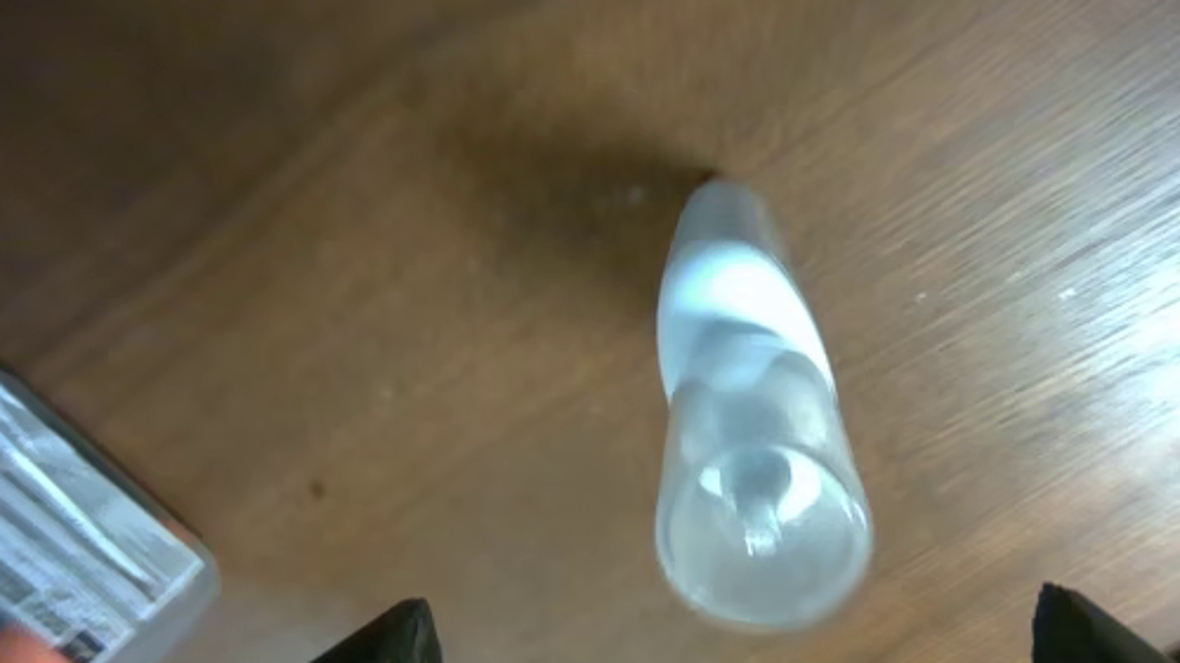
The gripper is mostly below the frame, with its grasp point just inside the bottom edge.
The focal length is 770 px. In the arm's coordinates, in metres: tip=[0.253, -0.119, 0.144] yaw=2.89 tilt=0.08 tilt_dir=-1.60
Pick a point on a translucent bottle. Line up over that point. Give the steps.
Translucent bottle: at (763, 517)
Where the gripper would land: (709, 507)
Gap right in the image ≈ 0.009 m
Gap up in the image ≈ -0.002 m
Image right, in the arm's axes = (cos(yaw), sin(yaw)) = (cos(2.89), sin(2.89)) = (-0.969, 0.249)
Image up, in the arm's axes = (-sin(yaw), cos(yaw)) = (-0.249, -0.969)
Move = gap right × image right + gap up × image up = 0.009 × (-0.969, 0.249) + (-0.002) × (-0.249, -0.969) = (-0.008, 0.004) m
New position = tip + move = (0.253, -0.119) + (-0.008, 0.004) = (0.245, -0.115) m
Distance to move = √((-0.008)² + 0.004²) = 0.009 m
Lined up before the move (within 0.02 m)? 0.009 < 0.02, so yes
